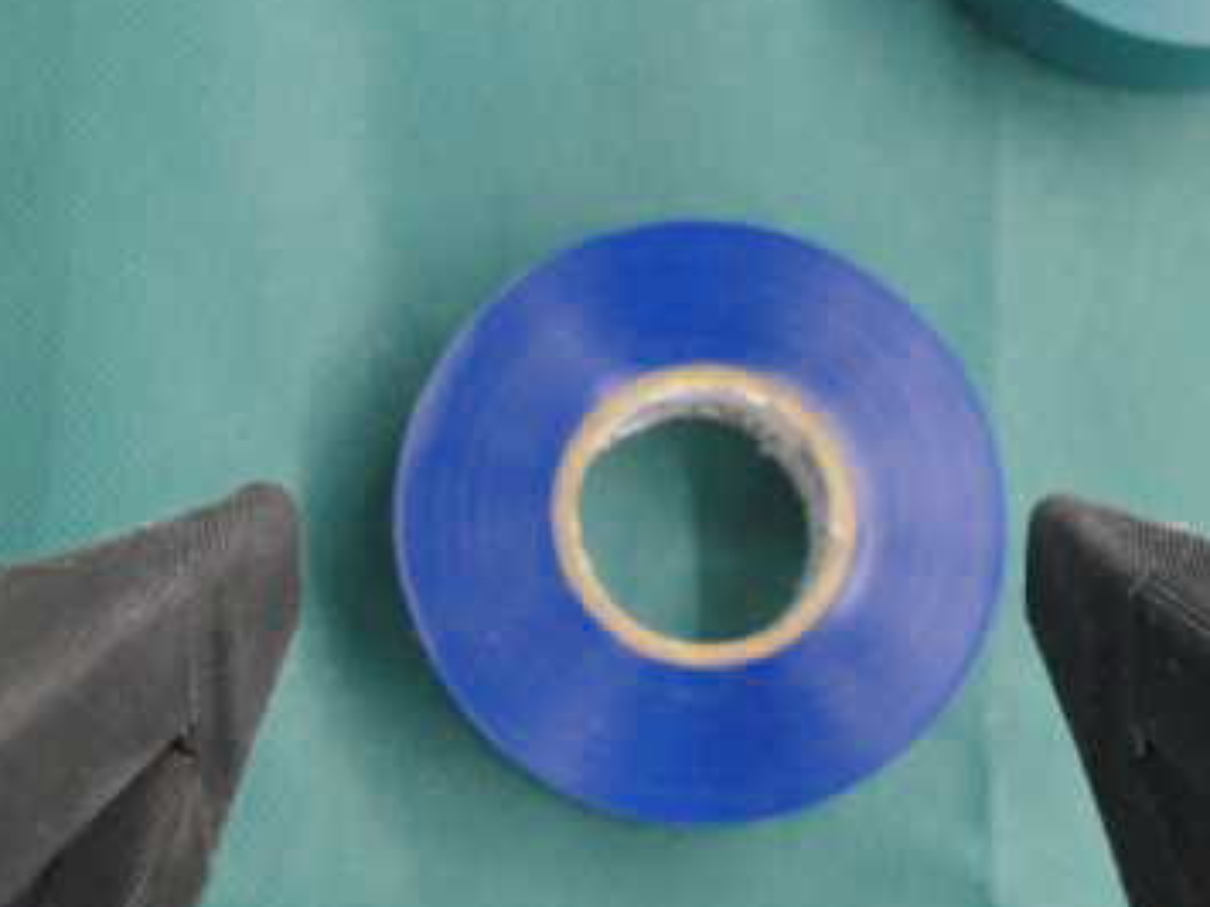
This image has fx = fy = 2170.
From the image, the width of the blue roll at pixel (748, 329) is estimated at 7.3 cm.
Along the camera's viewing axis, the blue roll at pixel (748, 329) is 26.4 cm out.
